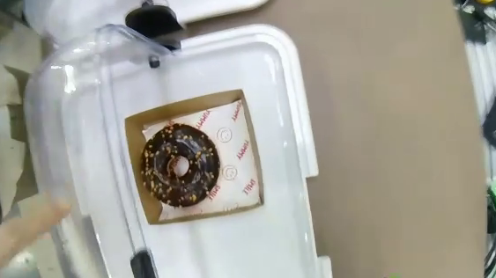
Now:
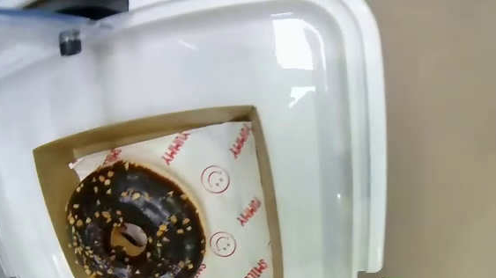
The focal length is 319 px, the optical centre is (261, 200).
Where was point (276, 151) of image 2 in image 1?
[255, 116]
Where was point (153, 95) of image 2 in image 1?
[192, 92]
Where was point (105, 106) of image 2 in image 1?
[165, 99]
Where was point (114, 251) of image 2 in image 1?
[169, 173]
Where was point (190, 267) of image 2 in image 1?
[212, 176]
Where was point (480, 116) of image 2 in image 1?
[369, 89]
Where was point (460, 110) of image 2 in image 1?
[355, 87]
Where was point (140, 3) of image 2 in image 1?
[186, 45]
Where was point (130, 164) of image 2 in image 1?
[182, 124]
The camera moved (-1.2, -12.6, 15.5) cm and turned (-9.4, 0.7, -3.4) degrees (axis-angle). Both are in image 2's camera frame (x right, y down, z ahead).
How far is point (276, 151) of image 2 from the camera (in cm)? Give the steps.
In image 1: (255, 116)
Lens distortion: small
Corrected for the turn = (255, 116) rotated by (9.4, -0.7, 3.4) degrees = (258, 57)
Disparity in y = 57 - 151 = -94 px
Pixels from centre = 57 - 200 = -143 px
Depth = (focal length · move down - pixels from centre · move ahead) / disparity = (319 · (-12.6) - (-143) · 15.5) / (-94) = (-4019.4 - (-2216.5)) / (-94) = -1802.9 / (-94) = 19.2 cm
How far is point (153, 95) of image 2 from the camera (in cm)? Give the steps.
In image 1: (192, 92)
Lens distortion: too large to triangulate
Depth by eye ≈ 17.1 cm
